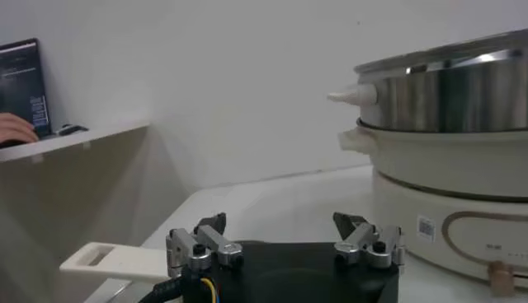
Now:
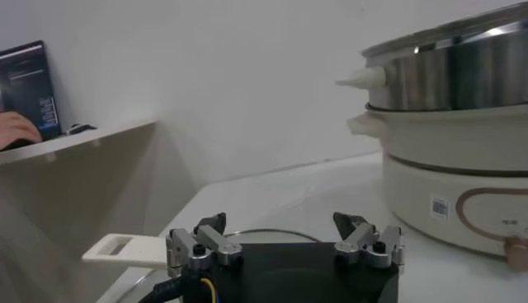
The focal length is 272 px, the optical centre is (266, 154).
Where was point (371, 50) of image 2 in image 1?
[364, 67]
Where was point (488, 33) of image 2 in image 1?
[478, 59]
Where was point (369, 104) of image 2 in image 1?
[360, 120]
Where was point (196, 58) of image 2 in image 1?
[192, 64]
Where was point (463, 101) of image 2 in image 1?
[451, 124]
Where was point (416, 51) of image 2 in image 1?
[407, 72]
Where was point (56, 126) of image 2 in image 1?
[46, 125]
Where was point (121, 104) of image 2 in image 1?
[114, 105]
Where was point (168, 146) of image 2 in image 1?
[160, 151]
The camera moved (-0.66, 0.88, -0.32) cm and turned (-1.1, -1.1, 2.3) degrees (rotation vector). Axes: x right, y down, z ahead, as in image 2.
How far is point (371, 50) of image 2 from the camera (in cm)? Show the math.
In image 1: (364, 67)
Lens distortion: small
Corrected for the turn = (364, 67) rotated by (1.1, 1.1, -2.3) degrees = (367, 57)
Parallax in y = 57 - 50 = 7 px, too small to triangulate
Depth by eye ≈ 30.4 cm
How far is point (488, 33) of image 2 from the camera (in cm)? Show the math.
In image 1: (478, 59)
Lens distortion: small
Corrected for the turn = (478, 59) rotated by (1.1, 1.1, -2.3) degrees = (484, 43)
Parallax in y = 43 - 33 = 10 px
Pixels from centre = 43 - 154 = -111 px
Depth = (focal length · move down - pixels from centre · move ahead) / parallax = (272 · 0.88 - (-111) · (-0.32)) / 10 = (239.36 - 35.52) / 10 = 203.84 / 10 = 20.4 cm
